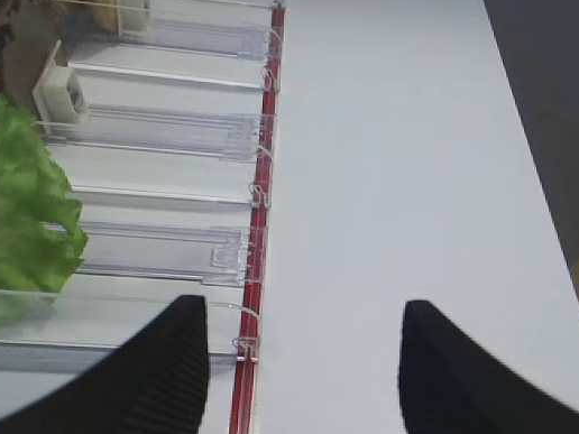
distance from the spot at (226,357) to the spot at (439,171) in mm? Reply in plain English.
=> distance from the spot at (226,357) to the spot at (439,171) is roughly 205 mm
Point to a red strip. If it isn't there, say "none".
=> (258,297)
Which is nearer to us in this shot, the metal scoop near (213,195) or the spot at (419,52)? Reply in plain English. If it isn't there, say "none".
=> none
